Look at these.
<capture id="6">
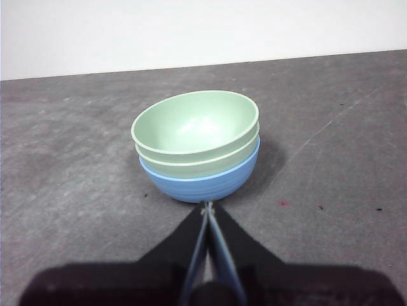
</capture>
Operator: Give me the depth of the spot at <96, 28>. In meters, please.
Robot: 0.776 metres
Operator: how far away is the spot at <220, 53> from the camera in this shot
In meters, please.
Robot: 0.751 metres
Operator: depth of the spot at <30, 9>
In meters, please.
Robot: 0.778 metres
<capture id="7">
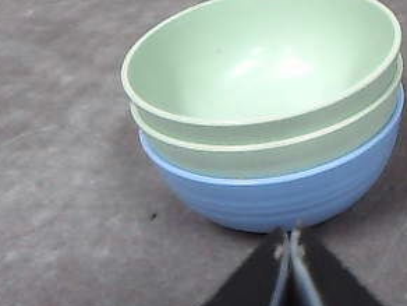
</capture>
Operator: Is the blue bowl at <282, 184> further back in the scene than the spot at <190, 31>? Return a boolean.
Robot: false
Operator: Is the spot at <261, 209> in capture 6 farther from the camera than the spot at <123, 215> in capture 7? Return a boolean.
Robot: false
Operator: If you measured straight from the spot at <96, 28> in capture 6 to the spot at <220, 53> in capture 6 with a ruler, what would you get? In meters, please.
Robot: 0.340 metres
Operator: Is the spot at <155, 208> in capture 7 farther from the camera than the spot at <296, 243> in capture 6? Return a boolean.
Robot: true
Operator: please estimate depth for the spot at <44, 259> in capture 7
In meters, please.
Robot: 0.344 metres
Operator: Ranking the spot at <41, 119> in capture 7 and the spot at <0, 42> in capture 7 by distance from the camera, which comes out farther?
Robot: the spot at <0, 42> in capture 7
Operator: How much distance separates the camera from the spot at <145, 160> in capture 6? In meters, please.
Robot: 0.281 metres
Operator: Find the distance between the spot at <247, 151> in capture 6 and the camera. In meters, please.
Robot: 0.280 metres
